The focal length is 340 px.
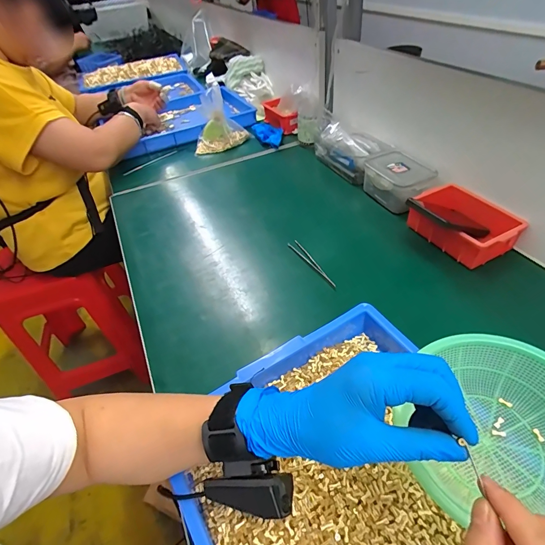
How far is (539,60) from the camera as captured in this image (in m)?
1.419

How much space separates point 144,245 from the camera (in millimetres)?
643

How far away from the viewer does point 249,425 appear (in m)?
0.242

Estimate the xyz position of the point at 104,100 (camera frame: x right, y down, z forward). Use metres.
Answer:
(-0.513, -0.524, 1.029)

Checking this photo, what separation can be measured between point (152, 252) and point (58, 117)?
38.4 centimetres

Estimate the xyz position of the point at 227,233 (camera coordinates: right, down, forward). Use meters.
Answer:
(-0.086, -0.074, 0.647)

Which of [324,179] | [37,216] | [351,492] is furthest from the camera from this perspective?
[37,216]

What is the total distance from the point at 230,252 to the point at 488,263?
1.383 feet

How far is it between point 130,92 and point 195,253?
28.04 inches

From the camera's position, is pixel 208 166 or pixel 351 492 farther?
pixel 208 166

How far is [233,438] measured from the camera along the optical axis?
247 mm

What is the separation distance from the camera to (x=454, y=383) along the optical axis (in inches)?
8.22

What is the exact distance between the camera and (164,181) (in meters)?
0.810

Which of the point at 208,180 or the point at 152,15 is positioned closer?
the point at 208,180

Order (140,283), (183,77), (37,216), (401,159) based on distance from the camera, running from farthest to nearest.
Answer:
(183,77) > (37,216) > (401,159) > (140,283)

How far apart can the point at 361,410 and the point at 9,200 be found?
967mm

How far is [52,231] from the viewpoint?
88.2 centimetres

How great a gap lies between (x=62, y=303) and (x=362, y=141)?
3.145 ft

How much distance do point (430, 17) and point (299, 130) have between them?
1027mm

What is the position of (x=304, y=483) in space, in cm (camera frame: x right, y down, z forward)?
(2.9, 19.3, 31.0)

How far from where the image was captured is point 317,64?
82.4 centimetres

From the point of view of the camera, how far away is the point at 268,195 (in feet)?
2.364

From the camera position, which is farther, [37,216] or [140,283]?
[37,216]
